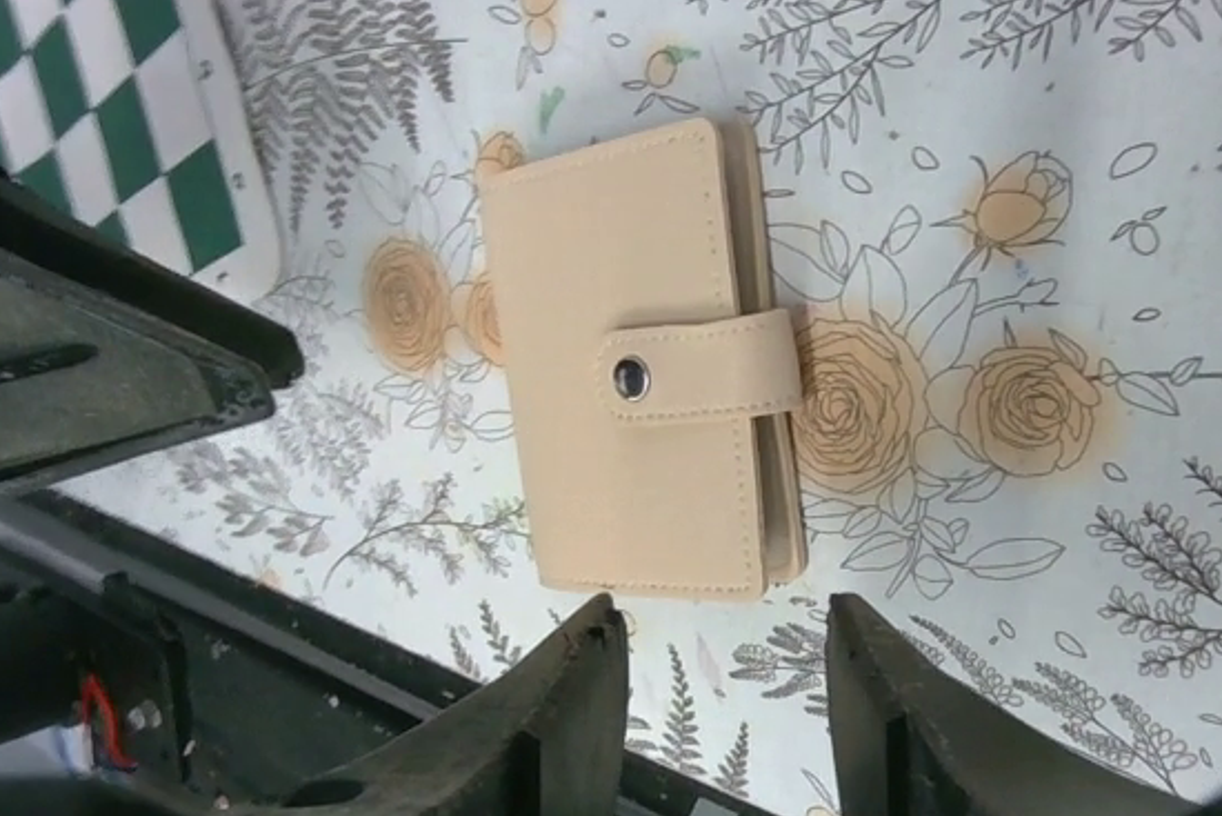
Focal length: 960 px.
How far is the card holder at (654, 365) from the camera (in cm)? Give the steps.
Actual size ≈ 10.2 cm
Edges: (615, 141), (687, 596)
Apparent size = √((687 - 615)² + (596 - 141)²) = 461 px
Distance from the camera = focal length × actual size / apparent size = 960 × 10.2 / 461 = 21.2 cm
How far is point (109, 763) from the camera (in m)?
0.46
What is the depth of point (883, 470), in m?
0.21
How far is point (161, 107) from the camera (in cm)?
33.2
